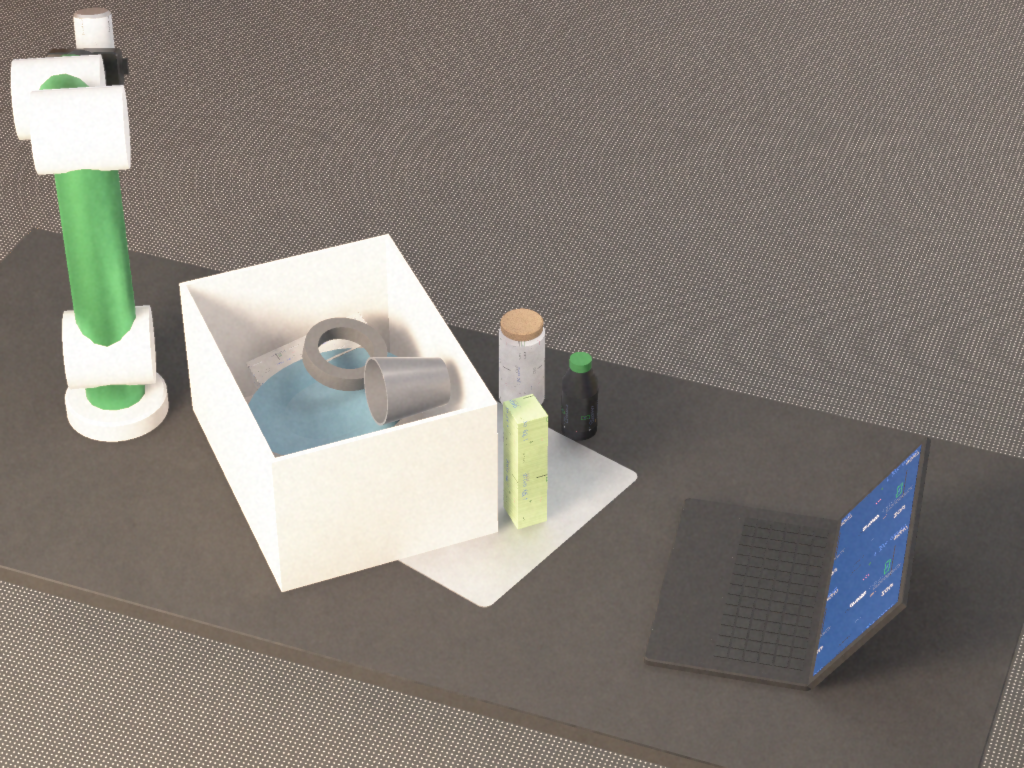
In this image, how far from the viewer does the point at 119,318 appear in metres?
3.26

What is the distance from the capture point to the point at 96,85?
3211 millimetres

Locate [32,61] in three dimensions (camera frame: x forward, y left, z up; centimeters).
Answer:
(323.0, 64.0, 43.0)

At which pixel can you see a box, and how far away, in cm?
[525,461], 313.9 cm

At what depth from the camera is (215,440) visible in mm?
3300

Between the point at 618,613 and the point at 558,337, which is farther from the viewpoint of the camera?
the point at 558,337

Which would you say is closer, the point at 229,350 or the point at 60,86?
the point at 60,86

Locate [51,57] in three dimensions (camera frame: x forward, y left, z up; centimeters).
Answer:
(325.6, 61.9, 43.9)

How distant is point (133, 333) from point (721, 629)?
89.6cm

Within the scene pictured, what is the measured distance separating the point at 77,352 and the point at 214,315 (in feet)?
0.63

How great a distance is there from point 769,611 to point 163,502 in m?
0.83

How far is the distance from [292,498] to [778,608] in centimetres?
63.2

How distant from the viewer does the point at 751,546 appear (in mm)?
3169

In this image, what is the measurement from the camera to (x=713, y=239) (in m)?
4.96

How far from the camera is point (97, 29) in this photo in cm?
341.2

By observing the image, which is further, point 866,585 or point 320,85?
point 320,85

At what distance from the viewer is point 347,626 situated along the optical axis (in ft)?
10.08

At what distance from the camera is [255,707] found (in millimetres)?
3944
